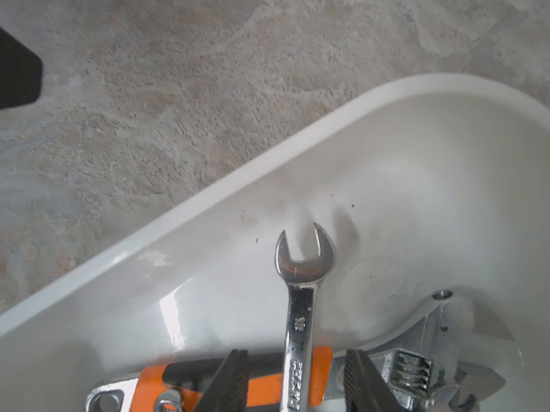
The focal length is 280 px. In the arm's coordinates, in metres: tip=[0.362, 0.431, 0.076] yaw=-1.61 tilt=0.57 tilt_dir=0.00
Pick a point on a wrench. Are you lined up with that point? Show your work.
Wrench: pixel (304, 274)
Spot straight below the gripper: (303, 318)
Error right in the picture: about 0.000 m
Error up in the picture: about 0.018 m
Picture right, in the arm's axes = (cos(yaw), sin(yaw)) = (cos(-1.61), sin(-1.61)) = (-0.039, -0.999)
Picture up, in the arm's axes = (-sin(yaw), cos(yaw)) = (0.999, -0.039)
Move = error right * picture right + error up * picture up = 0.000 * (-0.039, -0.999) + 0.018 * (0.999, -0.039) = (0.018, -0.001) m
Target = tip + move = (0.362, 0.431) + (0.018, -0.001) = (0.380, 0.430) m
Length of the move = sqrt(0.018^2 + (-0.001)^2) = 0.018 m
Lined up (within 0.02 m)? 0.018 < 0.02, so yes
